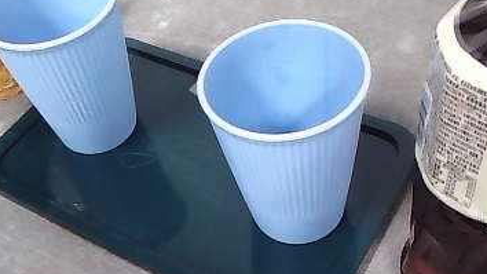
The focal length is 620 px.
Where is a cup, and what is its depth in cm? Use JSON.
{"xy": [281, 86], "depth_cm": 34.3}
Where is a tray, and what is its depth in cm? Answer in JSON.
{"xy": [158, 200], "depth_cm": 39.0}
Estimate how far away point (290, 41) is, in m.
0.32
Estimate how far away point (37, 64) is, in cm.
34.5
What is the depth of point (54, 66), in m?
0.35
